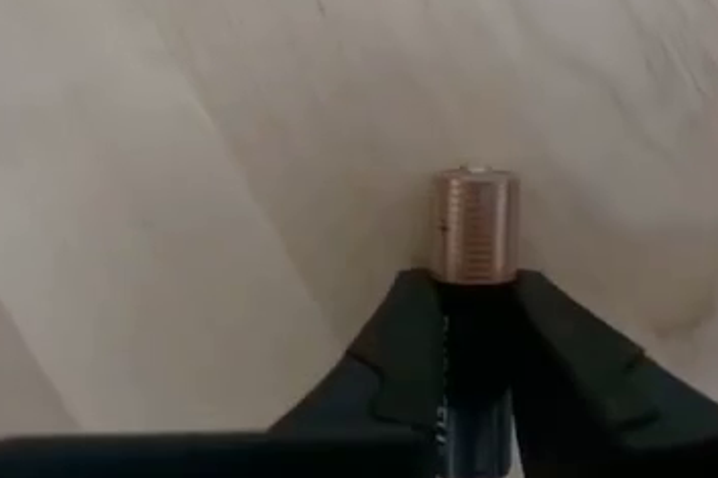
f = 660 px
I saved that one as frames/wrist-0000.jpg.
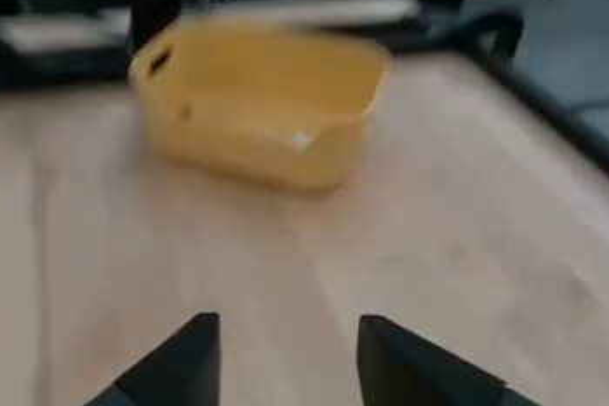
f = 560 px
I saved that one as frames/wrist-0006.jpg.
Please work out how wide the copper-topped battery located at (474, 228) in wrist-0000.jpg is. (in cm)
about 1.2 cm
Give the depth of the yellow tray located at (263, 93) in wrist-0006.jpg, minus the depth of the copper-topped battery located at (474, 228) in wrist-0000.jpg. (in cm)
44.8 cm
